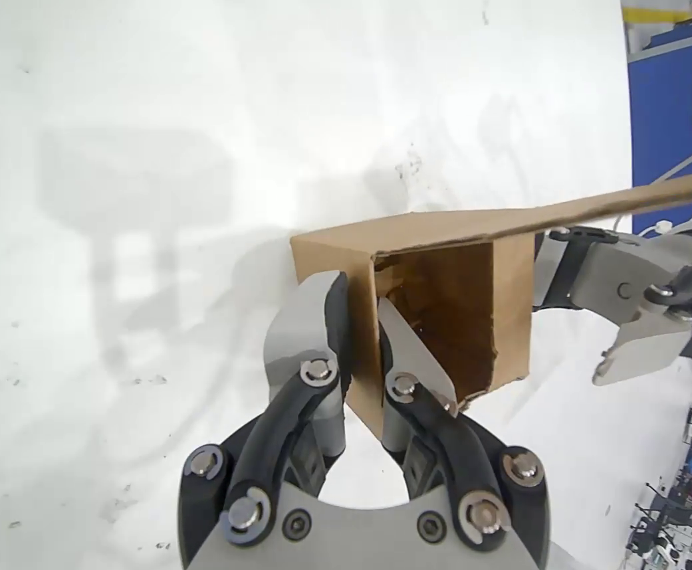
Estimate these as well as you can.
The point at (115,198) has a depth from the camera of 13.1 cm.
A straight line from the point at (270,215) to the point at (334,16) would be 11.2 cm long.
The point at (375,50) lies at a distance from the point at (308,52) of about 4.4 cm.
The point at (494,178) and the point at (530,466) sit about 24.4 cm from each other.
